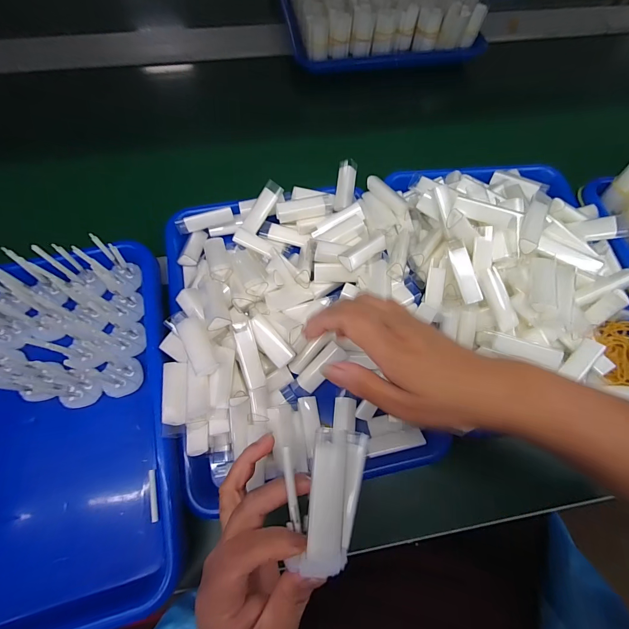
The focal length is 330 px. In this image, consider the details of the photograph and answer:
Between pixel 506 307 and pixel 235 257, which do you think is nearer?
pixel 506 307

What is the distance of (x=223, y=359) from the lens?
0.30 meters

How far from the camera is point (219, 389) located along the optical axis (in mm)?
290

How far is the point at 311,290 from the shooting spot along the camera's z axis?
35.4 cm

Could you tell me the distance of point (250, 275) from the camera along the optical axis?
0.33 meters

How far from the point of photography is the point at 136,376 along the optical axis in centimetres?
31.4

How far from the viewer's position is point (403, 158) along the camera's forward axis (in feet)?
2.38

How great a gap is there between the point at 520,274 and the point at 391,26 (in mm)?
468

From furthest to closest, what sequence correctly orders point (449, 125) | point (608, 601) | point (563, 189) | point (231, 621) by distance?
point (449, 125) → point (563, 189) → point (608, 601) → point (231, 621)

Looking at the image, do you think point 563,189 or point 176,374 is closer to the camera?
point 176,374

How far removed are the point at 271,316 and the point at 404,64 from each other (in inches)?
20.45

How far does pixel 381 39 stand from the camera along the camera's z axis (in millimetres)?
530

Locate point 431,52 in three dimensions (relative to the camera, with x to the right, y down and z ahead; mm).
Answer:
(197, -441, 549)

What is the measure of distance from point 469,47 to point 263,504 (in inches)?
28.97

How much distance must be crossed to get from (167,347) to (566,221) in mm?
424

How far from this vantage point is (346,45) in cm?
52.5

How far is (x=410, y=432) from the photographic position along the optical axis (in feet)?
1.02

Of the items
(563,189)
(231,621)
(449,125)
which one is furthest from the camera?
(449,125)

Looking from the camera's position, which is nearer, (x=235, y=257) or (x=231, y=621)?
(x=231, y=621)

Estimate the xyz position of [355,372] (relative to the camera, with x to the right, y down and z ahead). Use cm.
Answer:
(2.7, 3.9, 21.5)

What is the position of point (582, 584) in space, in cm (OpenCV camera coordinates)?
(24.1, 24.4, 28.9)

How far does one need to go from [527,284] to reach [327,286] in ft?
0.65

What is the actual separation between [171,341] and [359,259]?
0.665 ft
